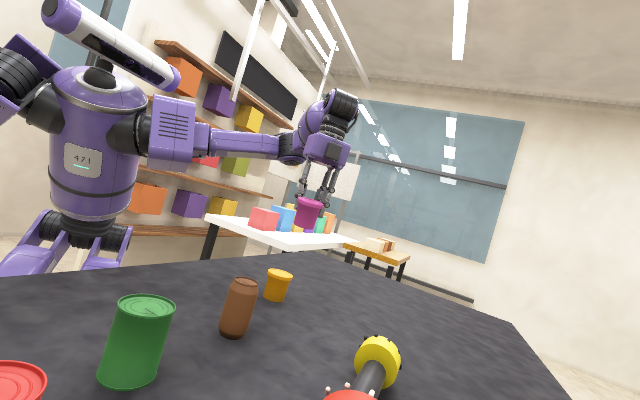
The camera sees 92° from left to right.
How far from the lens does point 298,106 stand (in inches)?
158.30

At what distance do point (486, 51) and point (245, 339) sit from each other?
4190 mm

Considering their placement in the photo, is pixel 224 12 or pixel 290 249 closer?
pixel 290 249

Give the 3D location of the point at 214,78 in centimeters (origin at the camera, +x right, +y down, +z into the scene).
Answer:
(-83.8, -96.5, 247.3)

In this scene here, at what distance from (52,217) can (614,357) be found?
5357mm

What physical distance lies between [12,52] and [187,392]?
894mm

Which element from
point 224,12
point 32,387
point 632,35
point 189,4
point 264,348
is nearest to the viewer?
point 32,387

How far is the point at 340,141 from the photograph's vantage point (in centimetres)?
71.4

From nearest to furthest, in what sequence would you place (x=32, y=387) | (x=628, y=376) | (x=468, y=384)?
1. (x=32, y=387)
2. (x=468, y=384)
3. (x=628, y=376)

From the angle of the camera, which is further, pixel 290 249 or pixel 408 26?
pixel 408 26

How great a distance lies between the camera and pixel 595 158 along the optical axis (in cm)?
392.6

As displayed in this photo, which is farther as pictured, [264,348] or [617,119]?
[617,119]

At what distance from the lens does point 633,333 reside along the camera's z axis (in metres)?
3.603

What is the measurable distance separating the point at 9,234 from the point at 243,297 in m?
3.462

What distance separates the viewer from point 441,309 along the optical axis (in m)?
1.235

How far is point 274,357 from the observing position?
1.715 ft

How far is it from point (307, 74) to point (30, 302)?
5701mm

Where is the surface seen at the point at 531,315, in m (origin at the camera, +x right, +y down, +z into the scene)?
(2.703, 1.476, 3.982)

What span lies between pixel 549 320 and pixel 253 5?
5.526 m

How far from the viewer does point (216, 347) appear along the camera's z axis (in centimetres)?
50.2

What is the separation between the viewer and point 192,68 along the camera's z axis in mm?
2213

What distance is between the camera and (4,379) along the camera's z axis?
0.223 meters

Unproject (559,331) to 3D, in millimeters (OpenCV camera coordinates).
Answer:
(2966, 1628, 3857)
